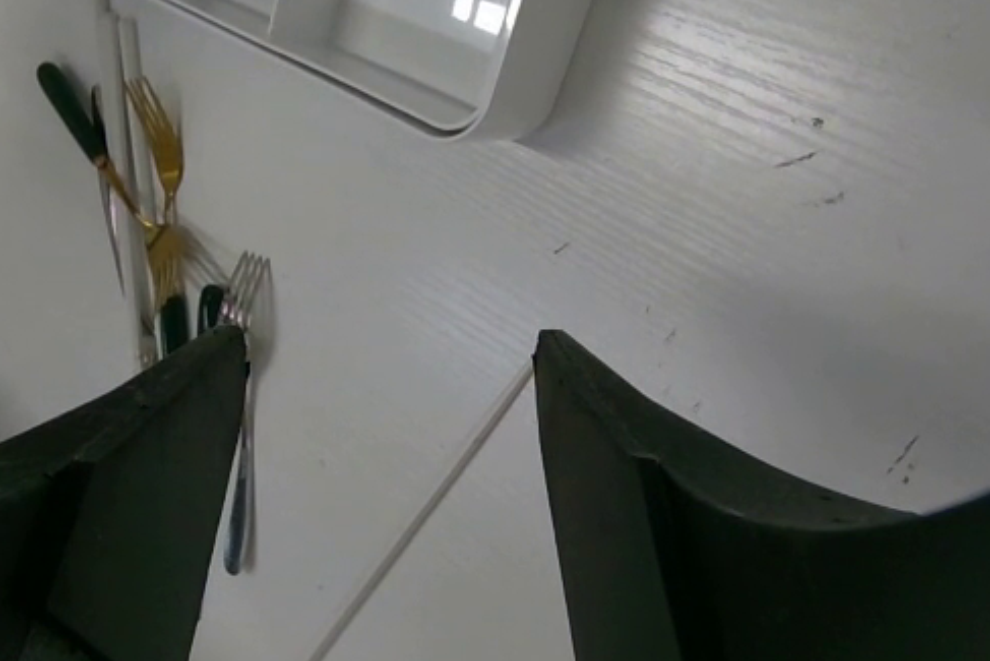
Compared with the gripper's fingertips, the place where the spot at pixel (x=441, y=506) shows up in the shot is lower.
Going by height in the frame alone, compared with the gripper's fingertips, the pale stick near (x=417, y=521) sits lower.
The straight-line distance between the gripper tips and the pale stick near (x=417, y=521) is 0.204 m.
